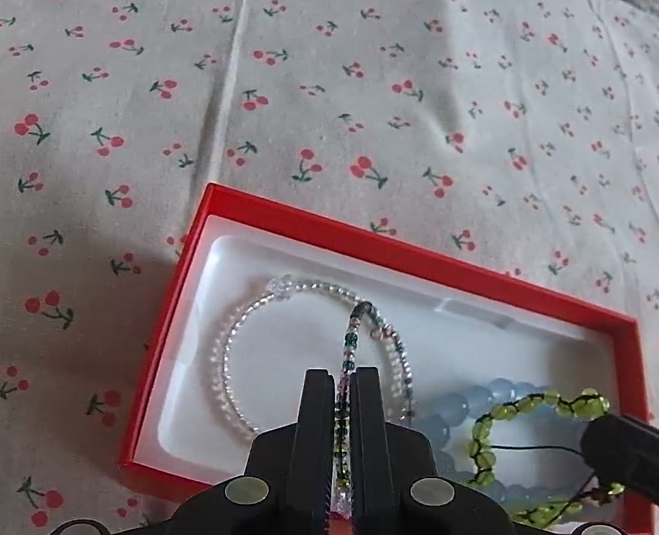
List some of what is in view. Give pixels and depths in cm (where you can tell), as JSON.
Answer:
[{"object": "clear bead bracelet", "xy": [223, 351]}, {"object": "cherry-print bedspread", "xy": [57, 75], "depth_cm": 23.3}, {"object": "thin multicolour bead strand", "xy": [354, 330]}, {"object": "red box", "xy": [626, 330], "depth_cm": 21.0}]

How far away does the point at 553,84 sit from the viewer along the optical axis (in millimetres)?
353

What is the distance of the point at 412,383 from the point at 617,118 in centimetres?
31.6

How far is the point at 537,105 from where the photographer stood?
1.117ft

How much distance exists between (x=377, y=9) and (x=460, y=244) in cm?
17.2

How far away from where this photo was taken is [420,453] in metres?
0.09

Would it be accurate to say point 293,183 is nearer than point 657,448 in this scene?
No

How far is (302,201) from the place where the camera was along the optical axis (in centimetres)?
24.9

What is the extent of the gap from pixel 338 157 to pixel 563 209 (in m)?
0.15

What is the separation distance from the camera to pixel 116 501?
16.6 centimetres

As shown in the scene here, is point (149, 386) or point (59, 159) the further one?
point (59, 159)

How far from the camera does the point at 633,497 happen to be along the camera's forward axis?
17.3 centimetres

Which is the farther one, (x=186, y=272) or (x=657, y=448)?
(x=186, y=272)

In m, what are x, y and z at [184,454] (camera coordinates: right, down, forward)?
(-0.045, 0.058, 0.152)

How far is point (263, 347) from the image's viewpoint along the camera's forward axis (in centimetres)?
17.8

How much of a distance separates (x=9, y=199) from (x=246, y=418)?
14.1 centimetres

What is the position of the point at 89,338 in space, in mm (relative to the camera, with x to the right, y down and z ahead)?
(-93, 29, 189)

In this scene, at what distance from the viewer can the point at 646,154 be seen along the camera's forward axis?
14.41 inches
